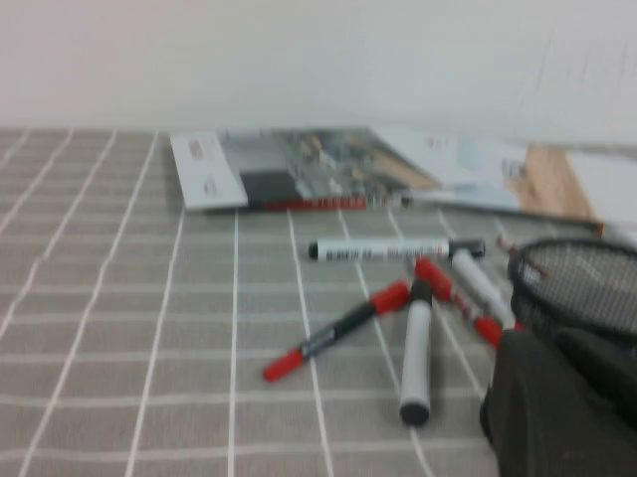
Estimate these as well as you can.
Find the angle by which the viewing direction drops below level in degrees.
28 deg.
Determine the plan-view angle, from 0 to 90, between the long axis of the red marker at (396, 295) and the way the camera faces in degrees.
43 deg.
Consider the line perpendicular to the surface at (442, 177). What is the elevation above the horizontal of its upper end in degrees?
89 deg.
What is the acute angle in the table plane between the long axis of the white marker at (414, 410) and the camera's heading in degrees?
8 deg.
